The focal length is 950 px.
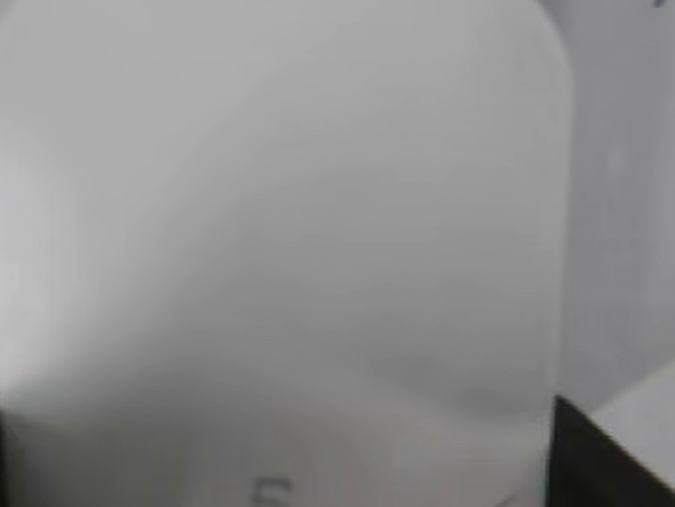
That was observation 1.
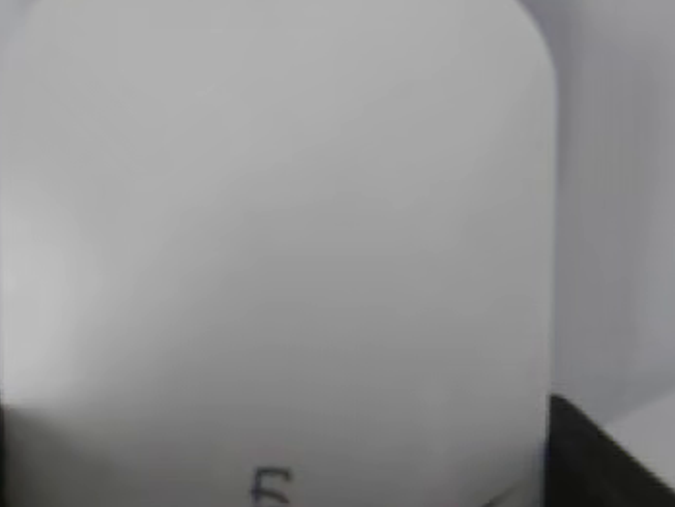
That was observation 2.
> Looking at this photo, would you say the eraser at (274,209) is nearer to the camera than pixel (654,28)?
yep
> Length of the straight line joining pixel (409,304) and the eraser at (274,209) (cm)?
Just about 1.8 cm.
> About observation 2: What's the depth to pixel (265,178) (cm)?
That's 10.2 cm.
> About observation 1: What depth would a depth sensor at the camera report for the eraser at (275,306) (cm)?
Close to 10.0 cm.
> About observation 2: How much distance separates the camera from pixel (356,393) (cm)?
Maybe 10.5 cm.
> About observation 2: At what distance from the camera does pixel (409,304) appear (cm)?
The depth is 10.4 cm.
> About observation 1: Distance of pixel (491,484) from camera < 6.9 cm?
nope
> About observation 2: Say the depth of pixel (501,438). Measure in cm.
The camera is 10.5 cm from pixel (501,438).
